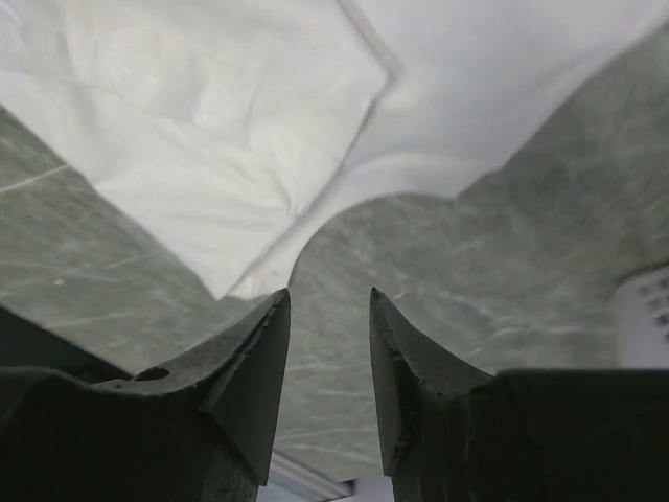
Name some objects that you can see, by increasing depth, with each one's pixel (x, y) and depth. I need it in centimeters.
white cloth: [229, 131], 22.1 cm
white plastic basket: [641, 304], 23.8 cm

